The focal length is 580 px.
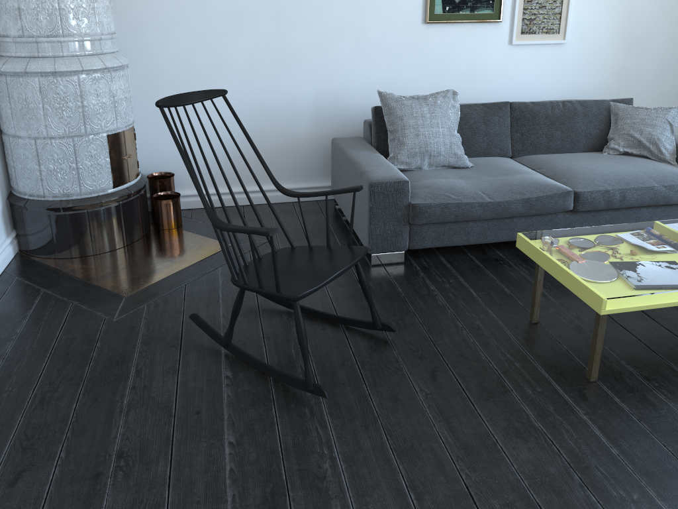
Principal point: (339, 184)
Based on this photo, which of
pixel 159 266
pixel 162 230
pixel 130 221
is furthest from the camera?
pixel 162 230

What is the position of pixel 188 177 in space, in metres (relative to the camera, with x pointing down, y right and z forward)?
(-0.05, -1.02, 3.95)

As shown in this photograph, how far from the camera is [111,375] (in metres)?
2.24

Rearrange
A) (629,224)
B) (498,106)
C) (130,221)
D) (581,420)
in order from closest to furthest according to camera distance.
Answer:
(581,420) < (130,221) < (498,106) < (629,224)

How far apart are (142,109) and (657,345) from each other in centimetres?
314

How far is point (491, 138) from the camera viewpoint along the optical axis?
3.85 m

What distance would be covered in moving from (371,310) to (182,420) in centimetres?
87

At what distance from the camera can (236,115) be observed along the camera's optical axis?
2543mm

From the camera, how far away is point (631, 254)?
10.6 m

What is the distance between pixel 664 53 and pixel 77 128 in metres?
4.14

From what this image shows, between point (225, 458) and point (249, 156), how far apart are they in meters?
2.42

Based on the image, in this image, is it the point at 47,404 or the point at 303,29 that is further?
the point at 303,29

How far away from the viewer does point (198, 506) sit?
1665mm

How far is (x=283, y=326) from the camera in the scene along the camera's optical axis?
2572 mm

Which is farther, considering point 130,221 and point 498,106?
point 498,106

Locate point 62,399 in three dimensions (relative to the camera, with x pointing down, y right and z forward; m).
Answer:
(0.77, -1.00, 2.10)

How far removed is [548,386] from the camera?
2.18 meters

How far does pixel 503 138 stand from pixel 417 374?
2.10 metres

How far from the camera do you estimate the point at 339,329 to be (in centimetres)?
255

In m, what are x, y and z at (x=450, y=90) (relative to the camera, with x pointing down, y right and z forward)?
(-0.60, 0.71, 3.69)

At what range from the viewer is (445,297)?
282 cm

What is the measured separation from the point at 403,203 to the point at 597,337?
1.19 m

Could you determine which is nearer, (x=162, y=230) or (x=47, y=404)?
(x=47, y=404)
